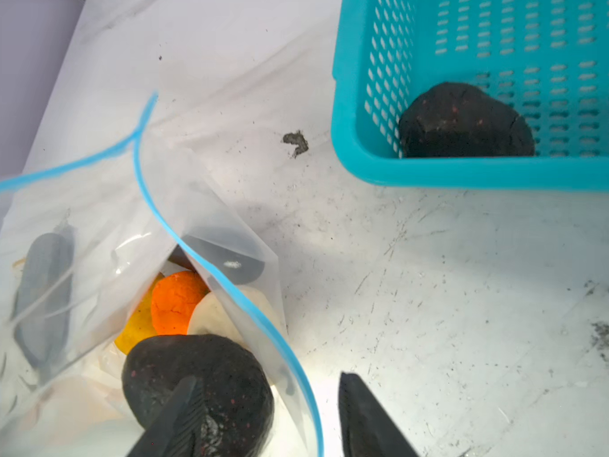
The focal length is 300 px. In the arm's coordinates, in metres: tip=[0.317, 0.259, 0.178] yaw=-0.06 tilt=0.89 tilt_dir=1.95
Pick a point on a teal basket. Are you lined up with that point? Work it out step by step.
Teal basket: at (574, 39)
Where the gripper would land if lowered straight down: (360, 349)
Offset right in the picture ~ 0.172 m
Offset up in the picture ~ 0.202 m
Picture right, in the arm's axes = (cos(yaw), sin(yaw)) = (cos(-0.06), sin(-0.06)) = (0.998, -0.060)
Picture up, in the arm's axes = (-sin(yaw), cos(yaw)) = (0.060, 0.998)
Move = offset right * picture right + offset up * picture up = 0.172 * (0.998, -0.060) + 0.202 * (0.060, 0.998) = (0.184, 0.191) m
Goal = tip + move = (0.317, 0.259) + (0.184, 0.191) = (0.501, 0.450) m
Length of the move = sqrt(0.184**2 + 0.191**2) = 0.265 m
Lined up (within 0.02 m)? 0.265 >= 0.02, so no
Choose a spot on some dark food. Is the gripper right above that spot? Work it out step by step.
Dark food: at (455, 122)
Where the gripper would land if lowered straight down: (360, 349)
Offset right in the picture ~ 0.081 m
Offset up in the picture ~ 0.129 m
Picture right, in the arm's axes = (cos(yaw), sin(yaw)) = (cos(-0.06), sin(-0.06)) = (0.998, -0.060)
Picture up, in the arm's axes = (-sin(yaw), cos(yaw)) = (0.060, 0.998)
Move = offset right * picture right + offset up * picture up = 0.081 * (0.998, -0.060) + 0.129 * (0.060, 0.998) = (0.089, 0.124) m
Goal = tip + move = (0.317, 0.259) + (0.089, 0.124) = (0.406, 0.383) m
Length of the move = sqrt(0.089**2 + 0.124**2) = 0.153 m
Lined up (within 0.02 m)? 0.153 >= 0.02, so no
